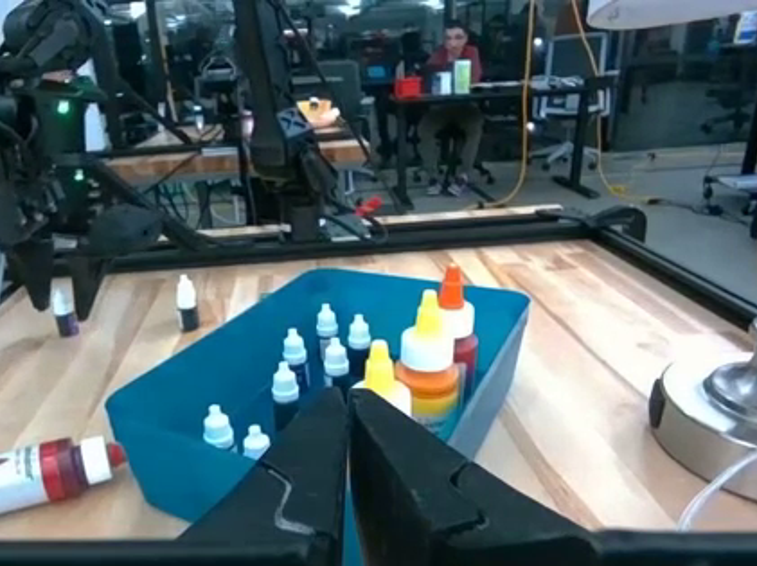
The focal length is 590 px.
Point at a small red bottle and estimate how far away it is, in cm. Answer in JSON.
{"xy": [27, 477], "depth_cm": 33.6}
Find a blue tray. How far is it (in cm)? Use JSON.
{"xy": [216, 374], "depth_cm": 40.3}
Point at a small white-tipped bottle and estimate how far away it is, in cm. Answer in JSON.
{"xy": [328, 322], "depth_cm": 48.1}
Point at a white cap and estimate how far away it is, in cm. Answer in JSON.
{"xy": [216, 424], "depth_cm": 34.5}
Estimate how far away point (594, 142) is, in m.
3.901
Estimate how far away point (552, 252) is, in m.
0.709
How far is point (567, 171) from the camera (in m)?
3.966
